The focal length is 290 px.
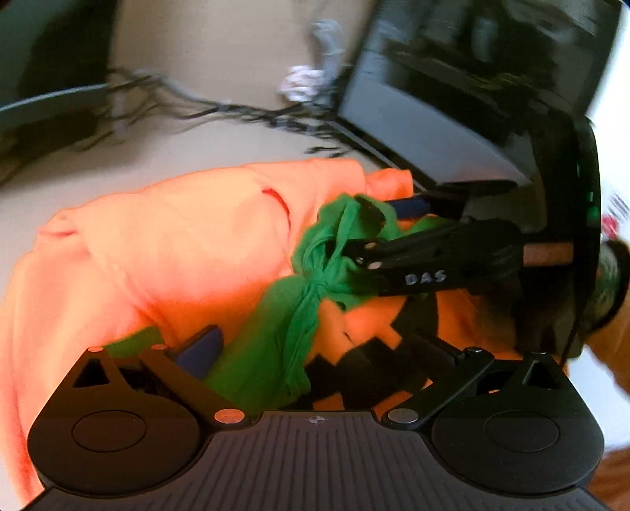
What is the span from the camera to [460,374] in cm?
7.8

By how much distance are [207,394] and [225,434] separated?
1.9 cm

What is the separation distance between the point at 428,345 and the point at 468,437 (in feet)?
0.22

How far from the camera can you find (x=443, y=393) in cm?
7.0

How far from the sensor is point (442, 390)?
72 mm

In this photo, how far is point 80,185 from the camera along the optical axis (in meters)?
0.19

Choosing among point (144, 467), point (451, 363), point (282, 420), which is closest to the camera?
point (144, 467)

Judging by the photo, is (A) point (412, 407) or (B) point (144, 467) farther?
(A) point (412, 407)

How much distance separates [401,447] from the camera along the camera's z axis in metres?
0.05

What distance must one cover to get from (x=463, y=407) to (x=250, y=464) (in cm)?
5.0

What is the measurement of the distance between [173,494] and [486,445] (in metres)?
0.06

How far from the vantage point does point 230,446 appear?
0.05 m

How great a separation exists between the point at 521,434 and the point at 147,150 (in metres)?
0.35

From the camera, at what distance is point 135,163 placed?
0.781 ft

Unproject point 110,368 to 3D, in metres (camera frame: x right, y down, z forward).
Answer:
(-0.065, 0.032, 0.069)

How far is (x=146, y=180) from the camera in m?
0.23

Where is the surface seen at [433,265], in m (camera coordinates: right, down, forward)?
(0.058, 0.000, 0.149)

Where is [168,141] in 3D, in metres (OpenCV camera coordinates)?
(-0.177, -0.141, 0.284)

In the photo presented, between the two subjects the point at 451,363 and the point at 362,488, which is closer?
the point at 362,488

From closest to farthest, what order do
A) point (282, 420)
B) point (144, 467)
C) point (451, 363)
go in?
point (144, 467) < point (282, 420) < point (451, 363)

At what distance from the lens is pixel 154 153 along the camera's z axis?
25.9 centimetres
